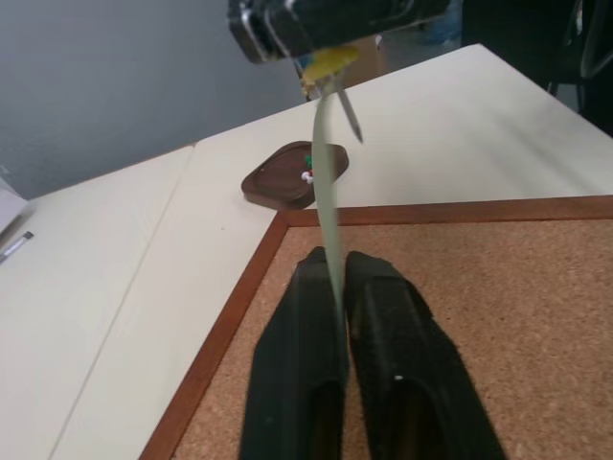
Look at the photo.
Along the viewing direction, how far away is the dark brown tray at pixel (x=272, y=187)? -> ~13.4 inches
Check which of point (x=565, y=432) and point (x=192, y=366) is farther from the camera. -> point (x=192, y=366)
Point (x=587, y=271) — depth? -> ~7.3 inches
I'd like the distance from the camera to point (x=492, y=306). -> ~7.4 inches
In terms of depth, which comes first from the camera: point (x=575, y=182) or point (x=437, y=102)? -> point (x=575, y=182)
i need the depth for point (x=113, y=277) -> ~13.5 inches
